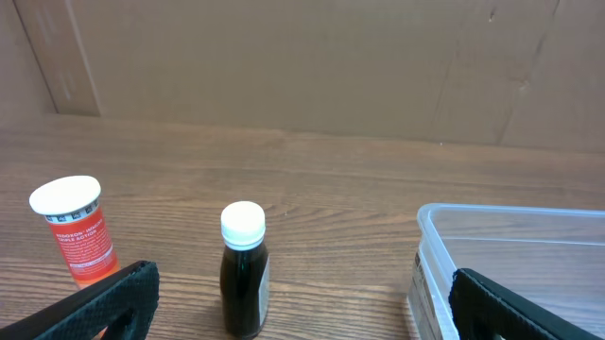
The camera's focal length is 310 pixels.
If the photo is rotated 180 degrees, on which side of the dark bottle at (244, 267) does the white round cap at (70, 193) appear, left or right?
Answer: right
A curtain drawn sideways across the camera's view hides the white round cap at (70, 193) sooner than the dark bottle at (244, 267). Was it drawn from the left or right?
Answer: left
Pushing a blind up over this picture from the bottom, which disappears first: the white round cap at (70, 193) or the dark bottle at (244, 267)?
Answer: the dark bottle
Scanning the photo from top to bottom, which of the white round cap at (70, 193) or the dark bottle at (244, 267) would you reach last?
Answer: the dark bottle
